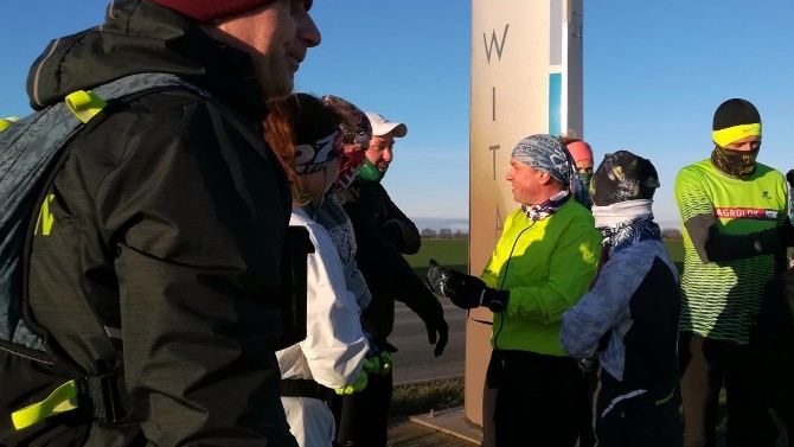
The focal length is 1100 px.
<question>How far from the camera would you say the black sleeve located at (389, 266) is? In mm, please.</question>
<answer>3922 mm.</answer>
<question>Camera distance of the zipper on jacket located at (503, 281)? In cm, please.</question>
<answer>385.4 cm.</answer>
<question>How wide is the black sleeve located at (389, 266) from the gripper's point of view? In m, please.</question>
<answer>0.155 m.</answer>
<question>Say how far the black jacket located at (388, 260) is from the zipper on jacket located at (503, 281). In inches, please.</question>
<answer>16.7 in.</answer>
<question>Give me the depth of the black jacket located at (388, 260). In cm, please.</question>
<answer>392.7 cm.</answer>
